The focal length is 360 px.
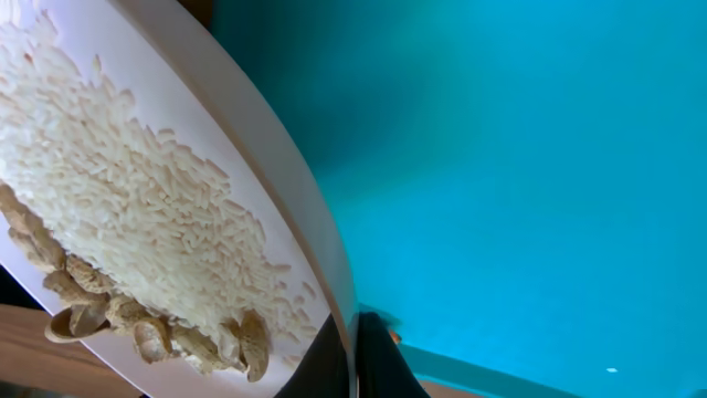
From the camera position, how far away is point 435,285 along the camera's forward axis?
9.53 inches

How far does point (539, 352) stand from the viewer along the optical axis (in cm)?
26.9

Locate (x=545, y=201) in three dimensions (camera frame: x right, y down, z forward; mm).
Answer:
(108, 1, 203)

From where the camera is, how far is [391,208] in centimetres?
21.2

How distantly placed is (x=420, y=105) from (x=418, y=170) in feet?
0.120

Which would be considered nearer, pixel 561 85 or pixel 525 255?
pixel 561 85

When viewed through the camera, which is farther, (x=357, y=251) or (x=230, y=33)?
(x=357, y=251)

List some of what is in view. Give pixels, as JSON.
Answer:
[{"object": "round white plate", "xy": [255, 178]}]

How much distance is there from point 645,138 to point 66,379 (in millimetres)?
495

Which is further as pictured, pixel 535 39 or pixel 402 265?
pixel 402 265

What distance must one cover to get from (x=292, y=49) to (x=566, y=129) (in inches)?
5.59

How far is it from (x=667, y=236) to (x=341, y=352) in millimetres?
232

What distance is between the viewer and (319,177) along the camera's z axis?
20.4cm

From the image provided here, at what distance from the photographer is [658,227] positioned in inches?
8.11

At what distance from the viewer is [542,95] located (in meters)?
0.173

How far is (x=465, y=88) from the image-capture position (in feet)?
0.572

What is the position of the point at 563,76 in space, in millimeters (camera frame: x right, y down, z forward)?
(99, -58, 168)

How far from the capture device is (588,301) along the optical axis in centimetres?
23.9
